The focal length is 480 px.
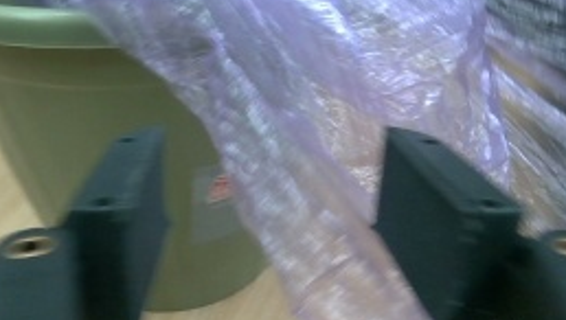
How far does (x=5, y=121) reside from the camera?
0.187 metres

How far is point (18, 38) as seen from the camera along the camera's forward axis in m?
0.142

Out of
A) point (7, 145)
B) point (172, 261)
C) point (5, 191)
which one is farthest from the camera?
point (5, 191)

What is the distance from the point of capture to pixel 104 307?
0.081 m

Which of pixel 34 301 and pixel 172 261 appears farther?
pixel 172 261

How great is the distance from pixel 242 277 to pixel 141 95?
153 mm

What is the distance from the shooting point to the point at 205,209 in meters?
0.227

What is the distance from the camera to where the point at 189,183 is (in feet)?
0.691

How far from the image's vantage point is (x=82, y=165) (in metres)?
0.192

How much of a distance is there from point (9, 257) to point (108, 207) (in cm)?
1.7

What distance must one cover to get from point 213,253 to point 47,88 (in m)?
0.127

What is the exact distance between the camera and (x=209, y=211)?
229mm

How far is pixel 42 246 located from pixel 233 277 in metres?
0.218

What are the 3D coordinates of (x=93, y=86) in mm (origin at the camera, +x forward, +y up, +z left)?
(164, 26, 68)

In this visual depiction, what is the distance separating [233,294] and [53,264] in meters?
0.236

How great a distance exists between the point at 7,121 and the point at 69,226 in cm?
13.7

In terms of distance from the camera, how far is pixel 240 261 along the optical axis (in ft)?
0.904

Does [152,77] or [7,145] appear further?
[7,145]

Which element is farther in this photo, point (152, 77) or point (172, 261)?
point (172, 261)

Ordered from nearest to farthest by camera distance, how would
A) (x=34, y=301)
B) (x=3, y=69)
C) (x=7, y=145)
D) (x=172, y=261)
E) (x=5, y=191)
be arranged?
(x=34, y=301) → (x=3, y=69) → (x=7, y=145) → (x=172, y=261) → (x=5, y=191)

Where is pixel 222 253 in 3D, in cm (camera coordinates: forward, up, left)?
(25.8, -5.1, 3.3)

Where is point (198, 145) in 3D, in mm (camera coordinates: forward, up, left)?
(197, 6, 36)

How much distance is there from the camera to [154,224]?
0.301 ft
